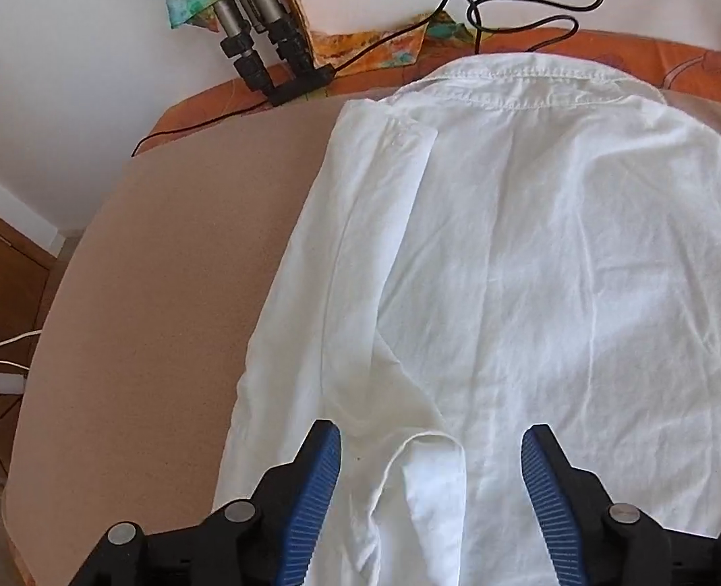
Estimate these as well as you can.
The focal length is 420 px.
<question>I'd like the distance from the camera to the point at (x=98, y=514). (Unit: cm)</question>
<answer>22.7 cm</answer>
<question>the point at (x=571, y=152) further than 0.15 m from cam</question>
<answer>Yes</answer>
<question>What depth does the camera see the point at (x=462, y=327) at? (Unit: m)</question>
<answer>0.172 m</answer>
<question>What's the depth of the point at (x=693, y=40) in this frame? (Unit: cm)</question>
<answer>21.1 cm</answer>
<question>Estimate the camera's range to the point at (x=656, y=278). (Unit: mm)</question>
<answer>147 mm</answer>
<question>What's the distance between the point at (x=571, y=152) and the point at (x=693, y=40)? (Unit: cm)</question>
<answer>21.5 cm</answer>
